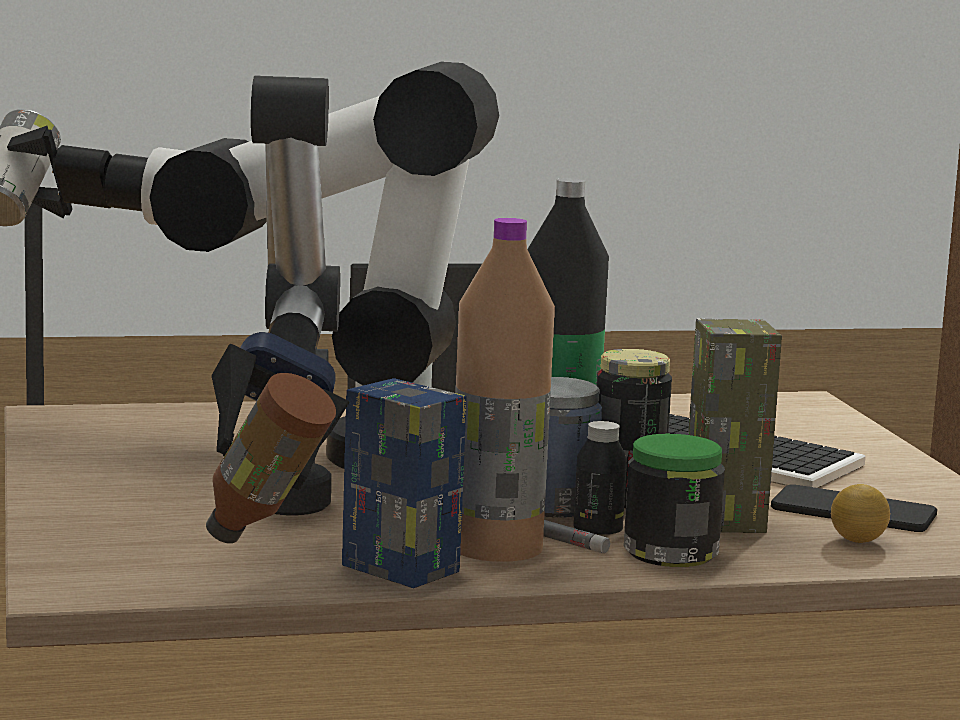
Work out how far the can seen at (21, 165) is from the camera's viewpoint. Roughly is fine.
2.1 metres or so.
how far away is the spot at (572, 529) from the camera in this shot
Roughly is fine.
The depth is 1.9 metres.
Depth reading at the bottle seen at (268, 453)? Roughly is fine.
It's roughly 1.6 metres from the lens.
Roughly how far is the bottle seen at (268, 453) from the box seen at (738, 412) in the actual scene? Roughly is fine.
Looks like 0.6 metres.
From the camera, how far is the box seen at (738, 412)? Roughly is fine.
Around 1.9 metres.
Let me know the depth of the spot at (391, 96). Roughly is fine.
Looks like 2.0 metres.
what depth is the spot at (652, 630) at
Roughly is fine.
I'd estimate 4.0 metres.
What depth does the camera see the spot at (319, 213) at? Roughly is fine.
It's roughly 1.8 metres from the lens.
